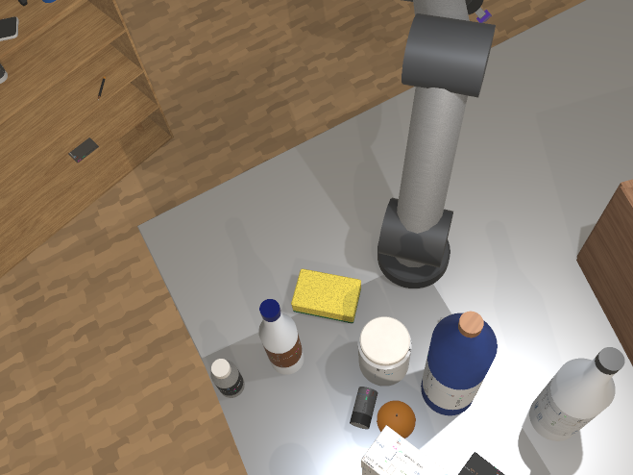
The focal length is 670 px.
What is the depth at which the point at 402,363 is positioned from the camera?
3.490ft

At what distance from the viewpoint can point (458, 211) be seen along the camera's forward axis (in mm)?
1298

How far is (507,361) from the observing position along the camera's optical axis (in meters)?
1.155

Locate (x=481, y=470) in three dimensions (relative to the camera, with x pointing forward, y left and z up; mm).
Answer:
(1049, -253, -358)

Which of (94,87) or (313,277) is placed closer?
(313,277)

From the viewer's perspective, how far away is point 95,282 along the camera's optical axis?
2.060 m

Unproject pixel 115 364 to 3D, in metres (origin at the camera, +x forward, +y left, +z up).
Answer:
(1.928, 0.583, -0.370)

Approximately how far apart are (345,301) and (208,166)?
1176 mm

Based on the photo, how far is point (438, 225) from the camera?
1.120 m

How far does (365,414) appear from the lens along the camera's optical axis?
109.5 cm

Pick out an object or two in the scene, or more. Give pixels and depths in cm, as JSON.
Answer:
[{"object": "jar", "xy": [384, 351], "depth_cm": 105.2}, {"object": "sponge", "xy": [327, 295], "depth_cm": 119.5}, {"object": "bottle", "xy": [457, 362], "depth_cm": 90.5}, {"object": "battery", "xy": [363, 408], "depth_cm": 109.9}]

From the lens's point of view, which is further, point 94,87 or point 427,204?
point 94,87

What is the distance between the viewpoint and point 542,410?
103.3 centimetres

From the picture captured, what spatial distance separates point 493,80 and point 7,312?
1558mm

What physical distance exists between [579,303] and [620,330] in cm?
8.1

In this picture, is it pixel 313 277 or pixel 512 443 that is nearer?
pixel 512 443

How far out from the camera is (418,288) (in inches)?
48.29

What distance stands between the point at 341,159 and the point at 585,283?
1.681ft
